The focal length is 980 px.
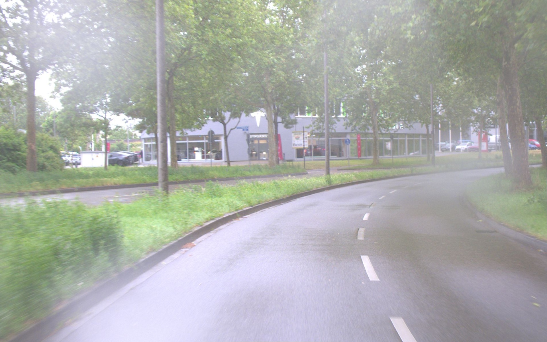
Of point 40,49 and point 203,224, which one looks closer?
point 203,224

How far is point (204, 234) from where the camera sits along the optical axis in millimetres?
17950

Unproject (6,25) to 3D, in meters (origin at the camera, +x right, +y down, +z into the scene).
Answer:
(-10.04, -5.34, 36.91)

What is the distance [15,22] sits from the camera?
124ft

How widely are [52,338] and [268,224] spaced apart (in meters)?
14.4

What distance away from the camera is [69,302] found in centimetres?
910

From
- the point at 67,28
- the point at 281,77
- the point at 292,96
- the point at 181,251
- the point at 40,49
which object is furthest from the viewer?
the point at 292,96

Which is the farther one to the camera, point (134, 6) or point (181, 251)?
point (134, 6)

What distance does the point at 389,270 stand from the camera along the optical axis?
44.9ft

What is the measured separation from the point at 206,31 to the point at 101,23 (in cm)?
974

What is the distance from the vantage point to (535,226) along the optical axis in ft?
63.9

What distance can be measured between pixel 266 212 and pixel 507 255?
1224cm

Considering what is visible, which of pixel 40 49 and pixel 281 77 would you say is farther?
pixel 281 77

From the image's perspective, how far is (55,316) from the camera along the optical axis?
8.26 meters

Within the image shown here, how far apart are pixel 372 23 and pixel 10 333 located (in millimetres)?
30769

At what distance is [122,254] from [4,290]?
3.48 m

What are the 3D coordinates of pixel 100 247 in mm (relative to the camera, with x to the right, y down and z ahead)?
(-1958, 912, 11204)

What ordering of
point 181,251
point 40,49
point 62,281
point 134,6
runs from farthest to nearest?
1. point 134,6
2. point 40,49
3. point 181,251
4. point 62,281

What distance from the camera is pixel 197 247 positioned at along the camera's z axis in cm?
1645

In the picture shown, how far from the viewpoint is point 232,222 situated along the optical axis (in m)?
22.0

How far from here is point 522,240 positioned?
62.3 ft

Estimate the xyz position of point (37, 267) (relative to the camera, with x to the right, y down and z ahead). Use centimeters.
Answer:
(-198, 84, 827)

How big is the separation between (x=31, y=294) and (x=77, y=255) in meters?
2.09
